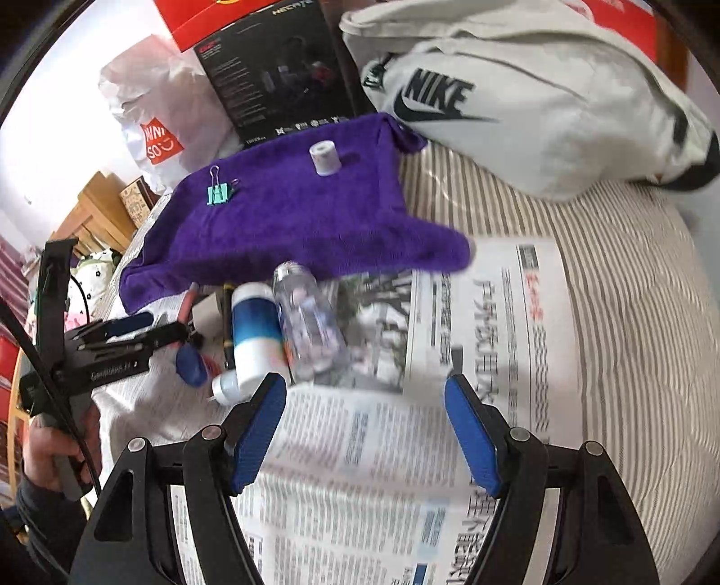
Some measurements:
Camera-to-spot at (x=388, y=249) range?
0.192 m or so.
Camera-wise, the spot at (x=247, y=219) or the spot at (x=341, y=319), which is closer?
The spot at (x=341, y=319) is closest.
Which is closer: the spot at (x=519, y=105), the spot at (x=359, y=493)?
The spot at (x=359, y=493) is nearer.
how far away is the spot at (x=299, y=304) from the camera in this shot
Close to 0.171 m.
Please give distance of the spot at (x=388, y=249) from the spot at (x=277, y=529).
Best guess: 0.203 m.
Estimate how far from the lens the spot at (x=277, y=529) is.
Close to 0.123 m.
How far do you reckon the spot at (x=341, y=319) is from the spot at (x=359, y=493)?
approx 0.117 m
